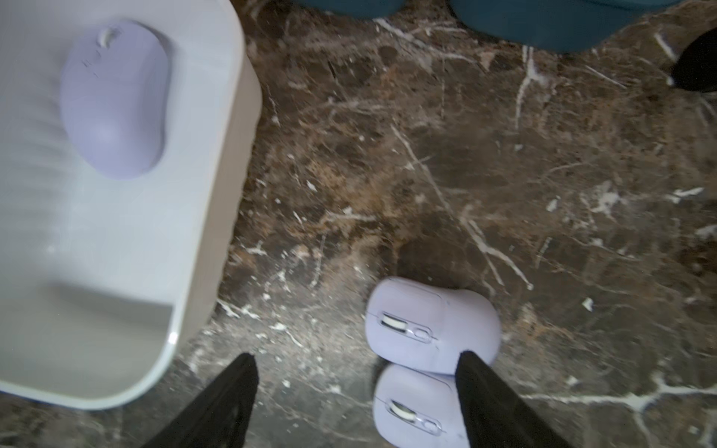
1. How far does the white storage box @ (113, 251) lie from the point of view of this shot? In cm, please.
Approximately 20.7 cm.
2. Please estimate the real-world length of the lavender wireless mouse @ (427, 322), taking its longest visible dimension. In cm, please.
Approximately 10.0 cm.
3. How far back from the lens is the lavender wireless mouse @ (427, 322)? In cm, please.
Approximately 17.6 cm.
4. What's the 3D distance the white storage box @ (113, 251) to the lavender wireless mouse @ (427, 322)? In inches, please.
Approximately 10.1 in.
